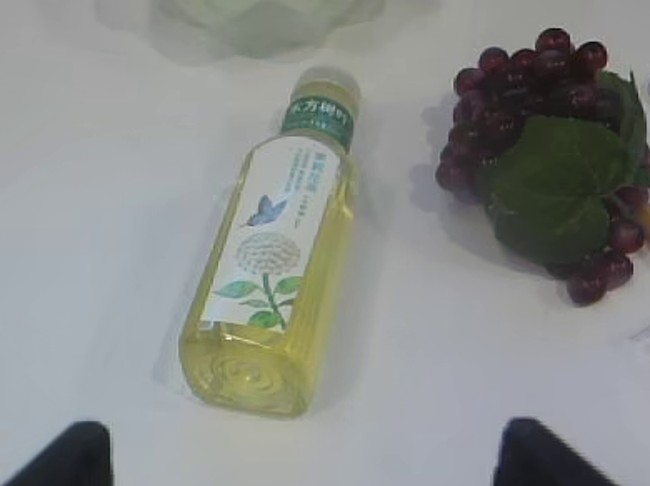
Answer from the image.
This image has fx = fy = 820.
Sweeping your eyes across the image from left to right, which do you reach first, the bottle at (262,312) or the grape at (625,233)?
the bottle
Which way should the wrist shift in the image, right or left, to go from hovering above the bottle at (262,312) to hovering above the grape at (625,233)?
right
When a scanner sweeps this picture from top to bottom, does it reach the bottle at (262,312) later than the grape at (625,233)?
yes
